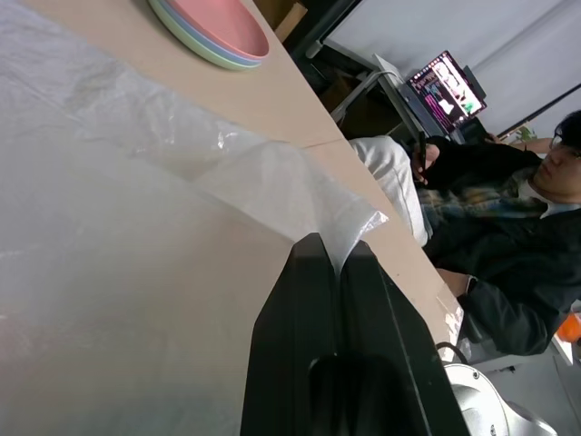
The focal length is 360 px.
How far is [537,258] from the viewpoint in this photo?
35.32 inches

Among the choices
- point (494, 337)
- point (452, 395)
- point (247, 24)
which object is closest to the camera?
point (452, 395)

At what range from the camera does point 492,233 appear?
3.213 feet

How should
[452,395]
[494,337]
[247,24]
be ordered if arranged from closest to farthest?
[452,395] → [247,24] → [494,337]

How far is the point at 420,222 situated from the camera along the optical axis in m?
0.918

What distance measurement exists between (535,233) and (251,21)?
2.843 ft

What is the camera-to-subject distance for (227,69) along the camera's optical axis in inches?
18.26

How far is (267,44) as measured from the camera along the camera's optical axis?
1.688 feet

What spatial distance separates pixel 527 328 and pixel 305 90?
0.754 meters

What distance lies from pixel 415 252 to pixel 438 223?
49.4 centimetres

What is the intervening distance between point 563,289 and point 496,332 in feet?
0.683

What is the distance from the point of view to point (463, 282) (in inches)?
34.86

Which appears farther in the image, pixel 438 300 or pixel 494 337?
pixel 494 337

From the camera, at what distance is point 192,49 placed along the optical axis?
420mm

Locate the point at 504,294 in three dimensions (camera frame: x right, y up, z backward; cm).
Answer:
(54.2, -19.4, -90.4)

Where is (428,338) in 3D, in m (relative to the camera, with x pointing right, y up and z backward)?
(0.025, -0.022, -0.064)

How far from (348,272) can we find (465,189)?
113.1 centimetres

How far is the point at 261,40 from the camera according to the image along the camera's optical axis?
519mm

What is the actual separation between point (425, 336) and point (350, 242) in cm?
2.4

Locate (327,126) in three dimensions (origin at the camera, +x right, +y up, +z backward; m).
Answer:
(0.066, 0.166, -0.651)

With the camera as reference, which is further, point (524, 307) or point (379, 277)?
point (524, 307)

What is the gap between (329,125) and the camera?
0.665 m

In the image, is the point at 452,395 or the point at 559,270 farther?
the point at 559,270
